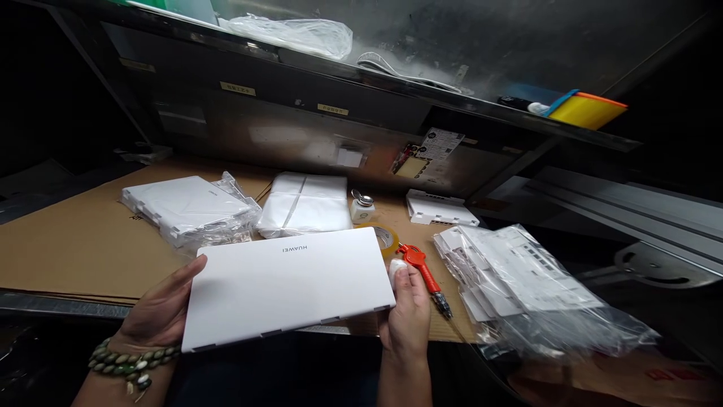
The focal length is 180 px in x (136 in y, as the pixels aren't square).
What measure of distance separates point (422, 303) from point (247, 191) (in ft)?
1.908

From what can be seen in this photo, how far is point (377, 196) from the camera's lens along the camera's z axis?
2.112 feet

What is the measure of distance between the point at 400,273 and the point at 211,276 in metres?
0.234

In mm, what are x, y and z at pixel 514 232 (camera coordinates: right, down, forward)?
(405, 95, 458)

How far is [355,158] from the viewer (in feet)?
1.746

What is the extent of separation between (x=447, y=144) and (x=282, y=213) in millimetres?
501

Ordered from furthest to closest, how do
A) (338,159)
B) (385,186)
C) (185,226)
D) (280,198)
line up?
(385,186) > (338,159) > (280,198) > (185,226)

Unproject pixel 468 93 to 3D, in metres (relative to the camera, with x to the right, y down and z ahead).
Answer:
(0.249, -0.337, 0.401)

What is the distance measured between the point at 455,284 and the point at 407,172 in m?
0.431

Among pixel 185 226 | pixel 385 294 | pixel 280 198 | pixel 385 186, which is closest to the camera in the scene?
pixel 385 294

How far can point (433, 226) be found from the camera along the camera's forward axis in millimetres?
557

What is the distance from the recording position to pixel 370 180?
0.612 metres

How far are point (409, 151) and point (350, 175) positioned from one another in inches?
8.24

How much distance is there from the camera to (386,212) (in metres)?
0.574

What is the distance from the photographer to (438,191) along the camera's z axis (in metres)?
0.660

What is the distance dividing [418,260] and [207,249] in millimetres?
396

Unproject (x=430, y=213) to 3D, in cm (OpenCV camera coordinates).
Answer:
(22.8, 3.7, 56.0)

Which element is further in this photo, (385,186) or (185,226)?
(385,186)

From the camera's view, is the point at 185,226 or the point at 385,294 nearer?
the point at 385,294

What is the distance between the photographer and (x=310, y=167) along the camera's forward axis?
59.6 centimetres

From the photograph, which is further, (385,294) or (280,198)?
(280,198)

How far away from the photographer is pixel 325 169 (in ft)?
1.918

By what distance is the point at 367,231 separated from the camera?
0.852 ft
